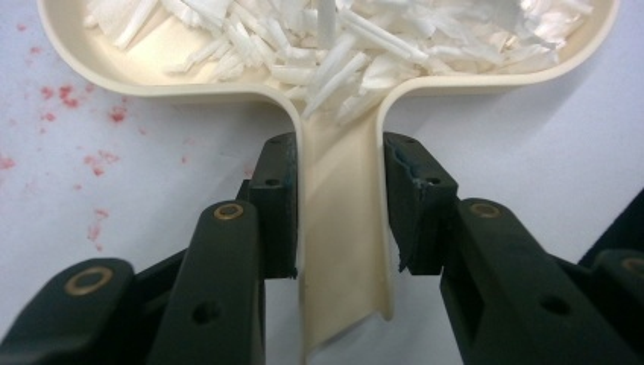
how far apart point (6, 219) and point (251, 81)
In inches, please. Round it. Format: JSON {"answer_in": 4}
Between point (97, 318) and point (415, 345), what's the distance in inches? Round it. Format: JSON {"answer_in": 4}
How far away from the viewer does point (415, 345) sit in inches? Round it. Format: JSON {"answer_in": 5}
What depth would a depth sensor at the camera report for point (309, 28) in inches? Round it. Format: JSON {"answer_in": 4}
In terms of depth, which comes first from the camera: point (97, 318) or point (310, 93)? Format: JSON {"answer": "point (97, 318)"}
Work out how far point (310, 60) is from the camera's viewpoint. In inches, please. Round it. Format: JSON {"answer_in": 4}
Camera distance of point (6, 219) in inches? Round it. Format: JSON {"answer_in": 5}
